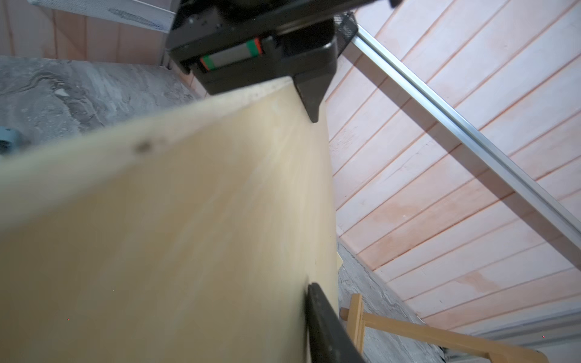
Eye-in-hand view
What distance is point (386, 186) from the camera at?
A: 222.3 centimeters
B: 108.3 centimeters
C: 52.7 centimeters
C
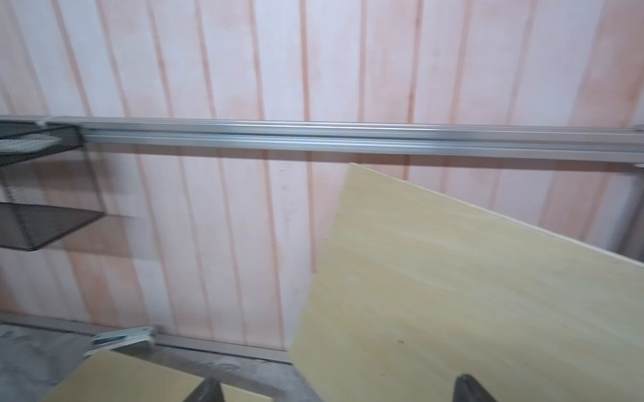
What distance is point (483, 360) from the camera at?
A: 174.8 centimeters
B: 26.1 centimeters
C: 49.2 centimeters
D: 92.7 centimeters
B
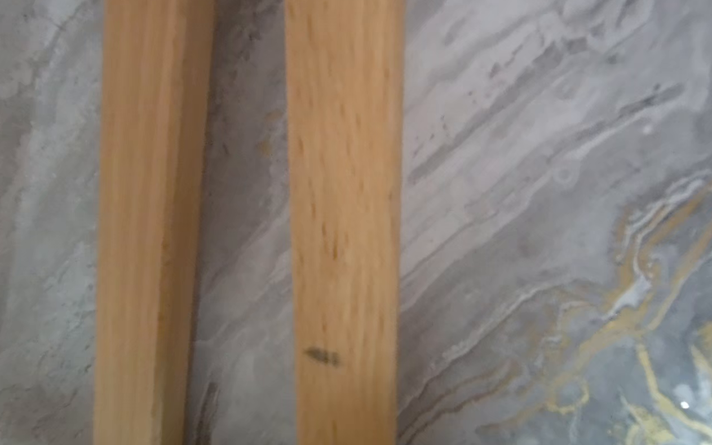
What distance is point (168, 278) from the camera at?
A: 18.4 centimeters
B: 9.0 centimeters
B
